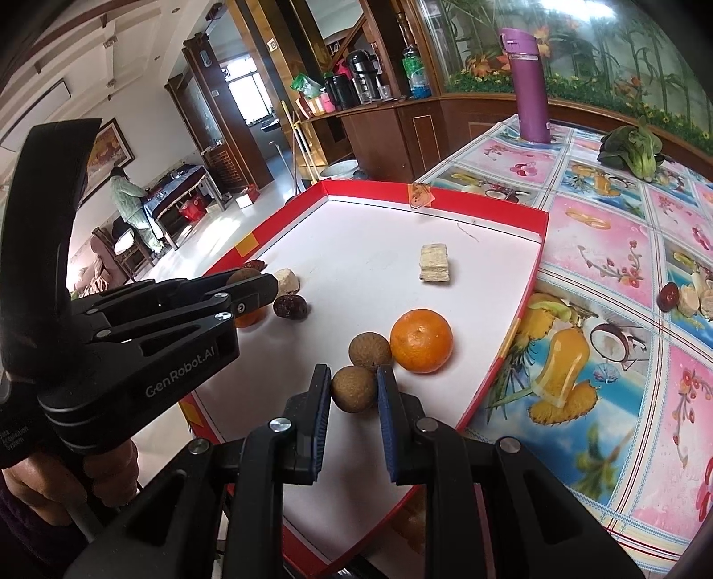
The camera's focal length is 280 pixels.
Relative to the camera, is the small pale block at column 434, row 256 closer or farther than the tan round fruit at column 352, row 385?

farther

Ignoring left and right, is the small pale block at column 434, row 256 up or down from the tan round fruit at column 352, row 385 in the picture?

up

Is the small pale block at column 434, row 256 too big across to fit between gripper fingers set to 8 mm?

yes

